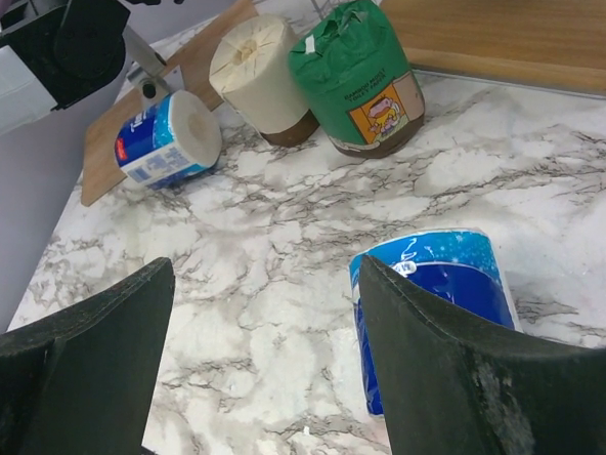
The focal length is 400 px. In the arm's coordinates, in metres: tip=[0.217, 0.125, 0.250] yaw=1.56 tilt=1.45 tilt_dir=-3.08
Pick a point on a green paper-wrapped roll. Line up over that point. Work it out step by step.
Green paper-wrapped roll: pixel (350, 67)
Where the gripper would land: (430, 369)
Gap right in the picture ≈ 0.011 m (measured in the arm's xy plane; from this camera angle, the point appears left of the landing spot)
Gap up in the picture ≈ 0.225 m
Picture right, in the arm's axes = (cos(yaw), sin(yaw)) = (cos(1.56), sin(1.56)) = (0.011, 1.000)
Picture up, in the arm's axes = (-sin(yaw), cos(yaw)) = (-1.000, 0.011)
Move = gap right × picture right + gap up × picture up = 0.011 × (0.011, 1.000) + 0.225 × (-1.000, 0.011) = (-0.225, 0.013) m
New position = tip + move = (0.217, 0.125) + (-0.225, 0.013) = (-0.008, 0.138) m
Length of the move = √((-0.225)² + 0.013²) = 0.225 m
Already lined up (within 0.02 m)? 0.225 ≥ 0.02, so no
